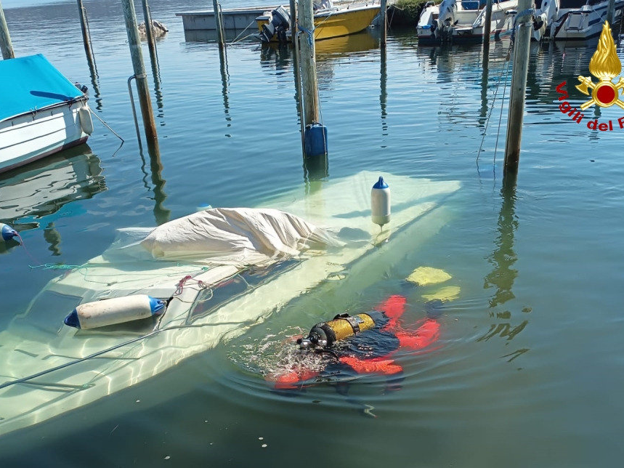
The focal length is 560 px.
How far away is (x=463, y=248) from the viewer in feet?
28.3

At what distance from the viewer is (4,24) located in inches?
628

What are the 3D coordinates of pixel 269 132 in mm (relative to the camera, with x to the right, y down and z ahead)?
(-1232, -2963, 16296)

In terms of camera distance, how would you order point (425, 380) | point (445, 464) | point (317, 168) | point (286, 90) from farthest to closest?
1. point (286, 90)
2. point (317, 168)
3. point (425, 380)
4. point (445, 464)

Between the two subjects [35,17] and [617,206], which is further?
[35,17]

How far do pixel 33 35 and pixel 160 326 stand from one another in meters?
48.1

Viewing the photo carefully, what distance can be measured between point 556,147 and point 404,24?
104ft

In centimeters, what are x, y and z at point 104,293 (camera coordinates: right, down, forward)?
(-246, 71, 664)

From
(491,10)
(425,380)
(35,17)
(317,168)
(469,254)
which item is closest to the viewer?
(425,380)

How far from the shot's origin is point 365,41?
36.0 metres

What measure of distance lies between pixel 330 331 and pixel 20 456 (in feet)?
10.1

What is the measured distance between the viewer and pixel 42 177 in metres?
13.8

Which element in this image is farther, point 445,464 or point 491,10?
point 491,10

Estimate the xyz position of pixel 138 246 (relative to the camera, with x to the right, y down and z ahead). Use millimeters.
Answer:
(-2454, 179, 7877)

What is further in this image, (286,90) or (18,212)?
(286,90)

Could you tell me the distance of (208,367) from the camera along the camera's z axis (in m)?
6.01

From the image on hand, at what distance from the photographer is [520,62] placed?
31.6 feet

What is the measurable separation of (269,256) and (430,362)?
2843 millimetres

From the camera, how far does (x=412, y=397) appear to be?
5.45 meters

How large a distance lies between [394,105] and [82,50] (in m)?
25.5

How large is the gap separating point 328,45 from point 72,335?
107 ft

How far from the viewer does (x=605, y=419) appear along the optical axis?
16.8 ft

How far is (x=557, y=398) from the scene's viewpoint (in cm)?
540
